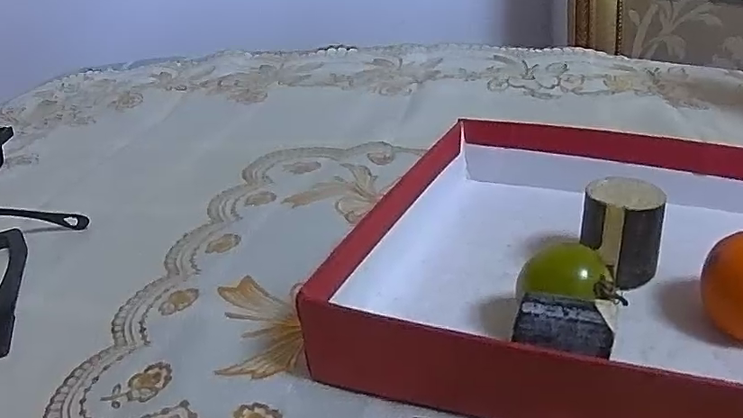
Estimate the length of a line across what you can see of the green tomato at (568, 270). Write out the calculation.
Actual span: about 2.9 cm
Opposite edges: (522, 268), (608, 272)
Span in the image = sqrt((608 - 522)^2 + (272 - 268)^2) = 86 px
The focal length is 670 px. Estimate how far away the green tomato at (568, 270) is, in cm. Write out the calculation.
Distance from the camera = focal length * actual span / span in the image = 670 * 2.9 / 86 = 22.6 cm
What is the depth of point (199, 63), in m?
0.68
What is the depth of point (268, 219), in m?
0.33
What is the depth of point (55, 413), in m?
0.21
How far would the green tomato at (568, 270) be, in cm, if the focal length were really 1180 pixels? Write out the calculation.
Distance from the camera = focal length * actual span / span in the image = 1180 * 2.9 / 86 = 39.8 cm
